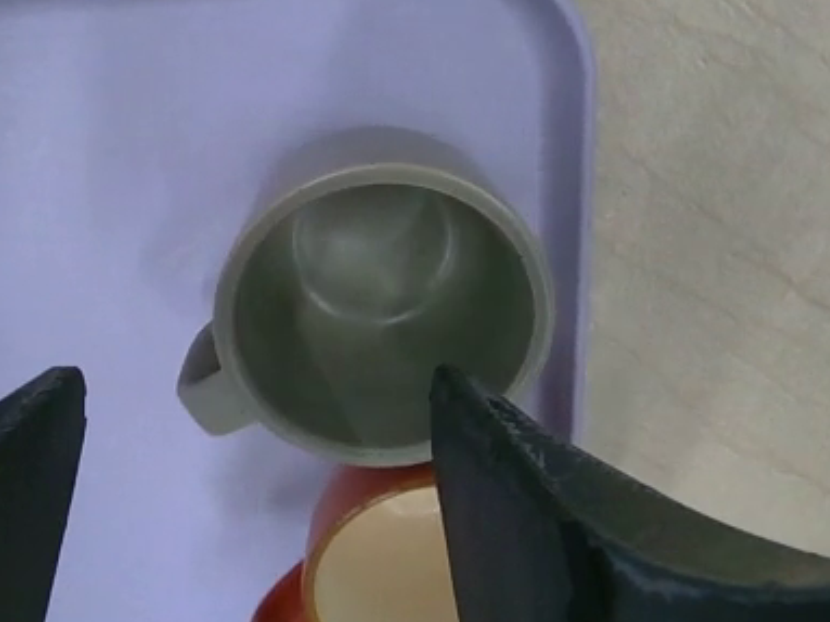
- Reading the picture as a north-up map, is the grey-green cup seen at (x=382, y=267) further south than the small copper-orange ceramic cup seen at (x=367, y=603)?
A: no
B: yes
- A
- In a top-to-bottom list of what's in the photo, would the small copper-orange ceramic cup seen at (x=367, y=603) be placed after the grey-green cup seen at (x=382, y=267)?
A: yes
B: no
- A
